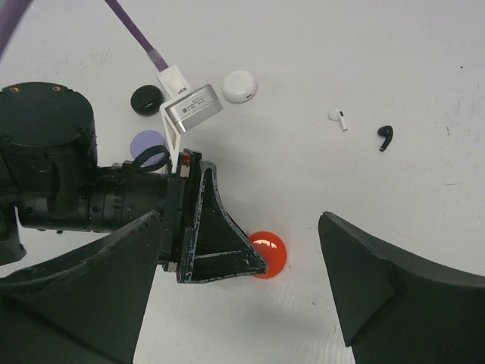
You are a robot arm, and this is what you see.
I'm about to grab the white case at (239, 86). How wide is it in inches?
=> 1.9 inches
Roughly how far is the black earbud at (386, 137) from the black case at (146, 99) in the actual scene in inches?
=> 12.9 inches
